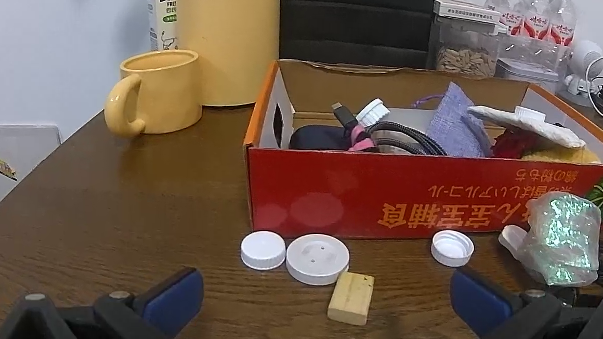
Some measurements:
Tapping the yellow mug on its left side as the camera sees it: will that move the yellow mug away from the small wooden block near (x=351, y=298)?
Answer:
No
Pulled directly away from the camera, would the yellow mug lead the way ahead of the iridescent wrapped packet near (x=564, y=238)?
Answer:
Yes
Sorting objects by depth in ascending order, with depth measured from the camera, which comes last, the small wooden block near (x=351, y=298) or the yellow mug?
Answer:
The yellow mug
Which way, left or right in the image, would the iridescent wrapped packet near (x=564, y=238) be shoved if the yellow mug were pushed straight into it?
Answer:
Right
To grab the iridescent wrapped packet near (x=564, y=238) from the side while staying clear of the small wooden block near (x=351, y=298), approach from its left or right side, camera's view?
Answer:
Right
